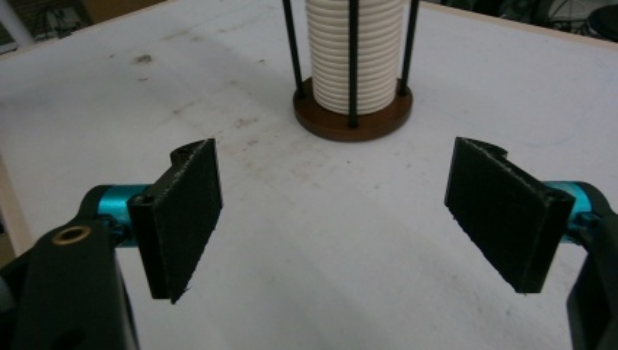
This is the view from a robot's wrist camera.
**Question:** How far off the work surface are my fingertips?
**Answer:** 8.4 cm

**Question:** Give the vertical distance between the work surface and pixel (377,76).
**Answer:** 4.4 cm

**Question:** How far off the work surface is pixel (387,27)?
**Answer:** 7.8 cm

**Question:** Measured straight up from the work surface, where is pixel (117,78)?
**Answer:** 0.0 cm

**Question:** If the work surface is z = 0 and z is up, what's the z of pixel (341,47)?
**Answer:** 7.0 cm

